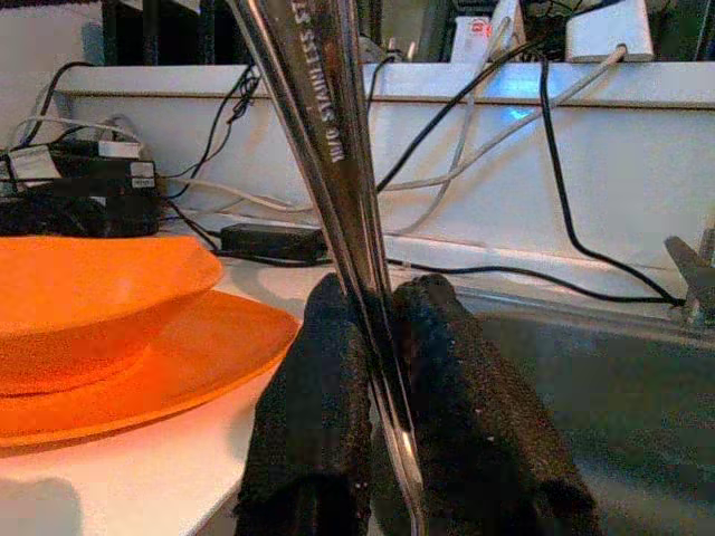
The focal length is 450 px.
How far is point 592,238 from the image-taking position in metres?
0.488

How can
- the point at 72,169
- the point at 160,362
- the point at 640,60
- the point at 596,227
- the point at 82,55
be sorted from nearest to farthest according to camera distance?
the point at 160,362, the point at 640,60, the point at 596,227, the point at 72,169, the point at 82,55

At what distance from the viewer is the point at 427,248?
1.800 ft

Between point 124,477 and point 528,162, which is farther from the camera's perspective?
point 528,162

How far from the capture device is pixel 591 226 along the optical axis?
485 millimetres

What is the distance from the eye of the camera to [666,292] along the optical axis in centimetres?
45.5

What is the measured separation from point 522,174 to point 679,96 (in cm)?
15.4

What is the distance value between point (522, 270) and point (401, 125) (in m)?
0.222

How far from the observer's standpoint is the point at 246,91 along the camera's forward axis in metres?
0.540

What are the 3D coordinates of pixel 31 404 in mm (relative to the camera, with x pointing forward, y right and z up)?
(220, -161, -70)

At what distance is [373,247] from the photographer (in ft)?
0.269

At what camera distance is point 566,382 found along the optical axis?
0.431m

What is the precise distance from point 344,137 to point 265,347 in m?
0.230

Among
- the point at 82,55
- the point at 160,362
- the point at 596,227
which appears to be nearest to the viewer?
the point at 160,362

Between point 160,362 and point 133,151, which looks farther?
point 133,151

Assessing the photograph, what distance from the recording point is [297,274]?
0.514 metres

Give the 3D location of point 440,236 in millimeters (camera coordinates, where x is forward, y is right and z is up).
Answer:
(551, 104, 35)

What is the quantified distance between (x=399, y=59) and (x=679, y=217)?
346 mm

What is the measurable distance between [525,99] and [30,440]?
0.483m

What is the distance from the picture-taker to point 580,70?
424 mm

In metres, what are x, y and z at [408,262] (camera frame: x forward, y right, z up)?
(0.551, 0.064, 0.002)

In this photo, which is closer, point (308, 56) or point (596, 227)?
point (308, 56)

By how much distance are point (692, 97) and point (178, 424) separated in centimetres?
49.7
